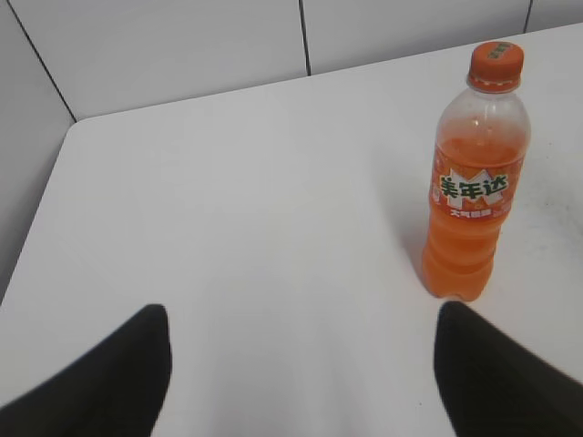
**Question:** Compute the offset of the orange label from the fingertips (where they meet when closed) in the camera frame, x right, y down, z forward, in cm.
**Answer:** (11.8, -4.2, 18.8)

